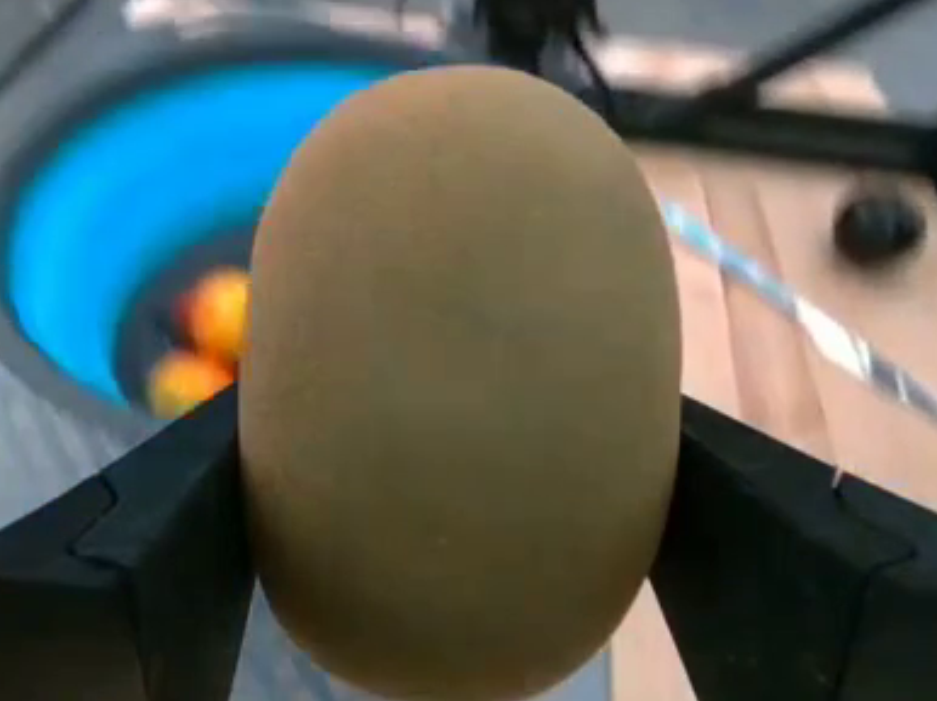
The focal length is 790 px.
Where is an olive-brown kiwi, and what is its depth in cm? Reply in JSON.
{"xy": [462, 362], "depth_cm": 7.4}
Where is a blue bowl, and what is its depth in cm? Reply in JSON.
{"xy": [144, 168], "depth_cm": 29.7}
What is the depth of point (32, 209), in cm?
25.1
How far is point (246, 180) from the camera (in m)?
0.324
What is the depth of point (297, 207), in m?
0.081
